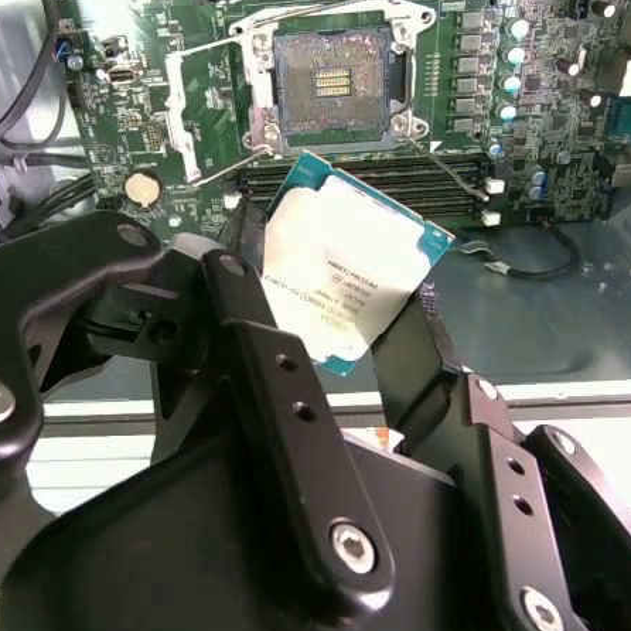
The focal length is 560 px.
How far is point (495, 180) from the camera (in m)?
0.306
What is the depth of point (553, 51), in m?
0.283
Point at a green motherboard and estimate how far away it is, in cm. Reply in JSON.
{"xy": [207, 77], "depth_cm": 29.5}
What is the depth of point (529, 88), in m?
0.293
